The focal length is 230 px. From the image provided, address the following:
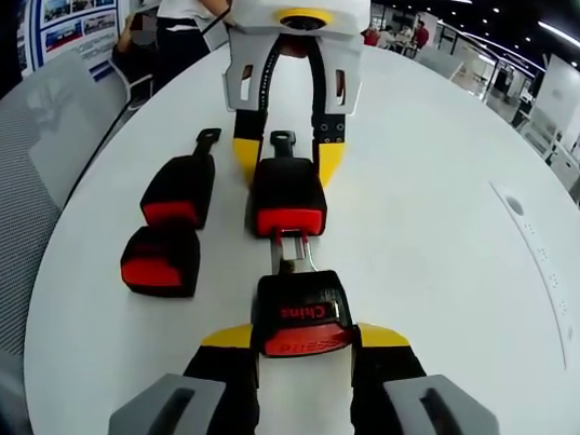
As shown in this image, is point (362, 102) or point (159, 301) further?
point (362, 102)

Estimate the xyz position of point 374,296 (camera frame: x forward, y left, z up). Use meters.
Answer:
(0.145, -0.058, -0.054)

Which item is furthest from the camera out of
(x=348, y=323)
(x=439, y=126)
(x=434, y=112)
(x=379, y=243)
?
(x=434, y=112)

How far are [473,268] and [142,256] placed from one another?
0.891ft

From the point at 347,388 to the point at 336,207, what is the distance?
0.143 metres

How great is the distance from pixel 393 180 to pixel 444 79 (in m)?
0.964

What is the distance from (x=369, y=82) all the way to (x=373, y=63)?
320 millimetres

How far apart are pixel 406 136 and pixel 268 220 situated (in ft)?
0.909

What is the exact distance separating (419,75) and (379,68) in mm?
216

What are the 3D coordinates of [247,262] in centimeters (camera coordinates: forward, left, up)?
(15.8, 3.0, -3.2)

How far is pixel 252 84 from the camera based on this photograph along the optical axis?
14.7 cm

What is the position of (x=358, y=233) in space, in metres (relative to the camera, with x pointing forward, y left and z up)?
(0.180, -0.055, -0.013)

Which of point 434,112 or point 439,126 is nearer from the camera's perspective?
point 439,126

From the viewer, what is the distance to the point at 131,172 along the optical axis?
0.222 meters

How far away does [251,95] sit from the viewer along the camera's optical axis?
152 mm

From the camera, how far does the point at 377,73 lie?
548 millimetres

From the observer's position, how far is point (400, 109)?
37.7cm

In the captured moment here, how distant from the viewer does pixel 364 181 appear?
0.733 ft

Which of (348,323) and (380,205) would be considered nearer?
(348,323)

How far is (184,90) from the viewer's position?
16.25 inches

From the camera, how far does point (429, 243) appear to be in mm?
178

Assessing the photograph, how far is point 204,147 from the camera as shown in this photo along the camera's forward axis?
24.1 centimetres

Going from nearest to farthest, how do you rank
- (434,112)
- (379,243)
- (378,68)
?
(379,243) < (434,112) < (378,68)
